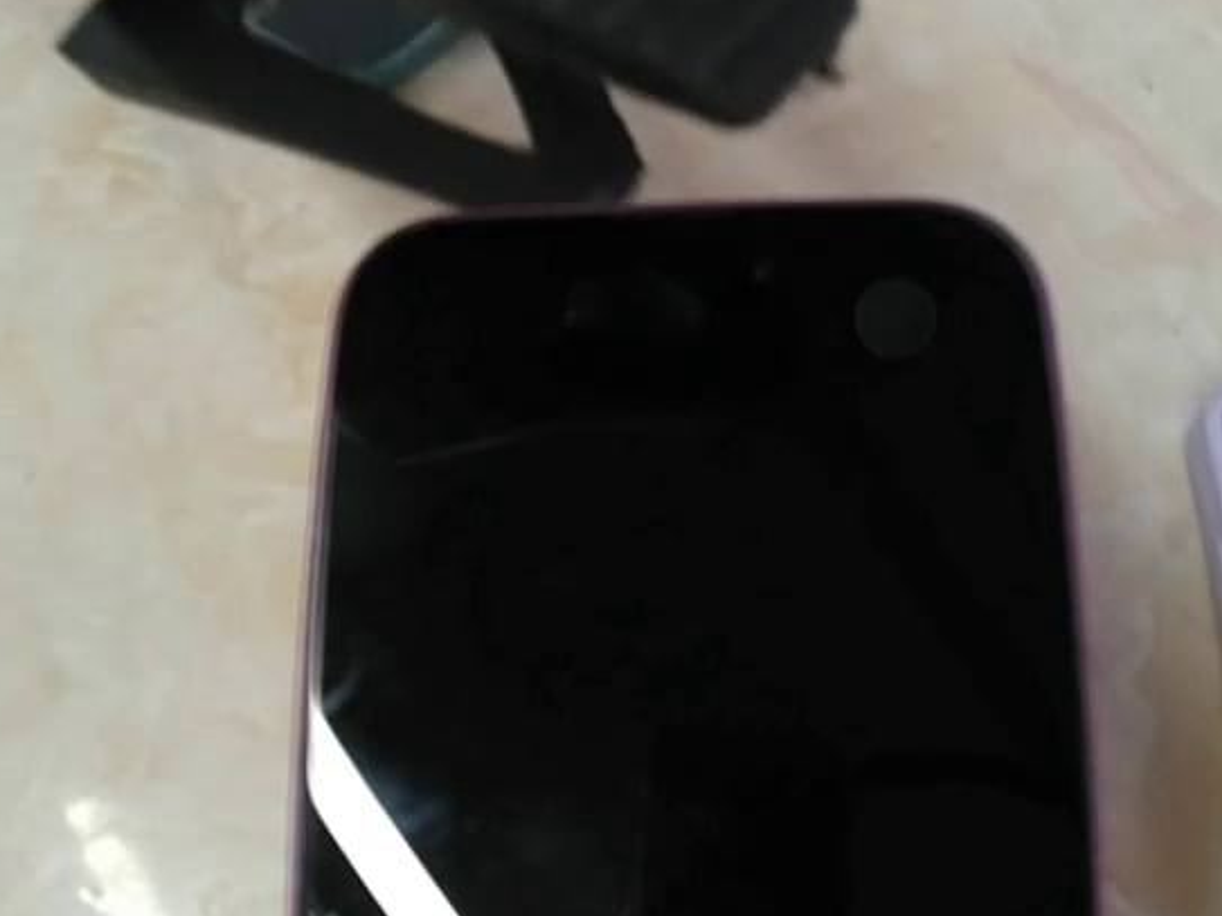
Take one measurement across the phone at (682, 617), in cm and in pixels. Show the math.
Actual size ≈ 7.0 cm
Endpoints: (307, 617), (1074, 617)
Apparent size = 1074 − 307 = 767 px
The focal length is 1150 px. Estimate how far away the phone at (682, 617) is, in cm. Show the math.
Distance from the camera = focal length × actual size / apparent size = 1150 × 7.0 / 767 = 10.5 cm
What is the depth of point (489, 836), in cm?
9.6
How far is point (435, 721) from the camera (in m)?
0.10
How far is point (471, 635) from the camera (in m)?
0.10
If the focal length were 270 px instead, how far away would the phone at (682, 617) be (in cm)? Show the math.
Distance from the camera = focal length × actual size / apparent size = 270 × 7.0 / 767 = 2.5 cm
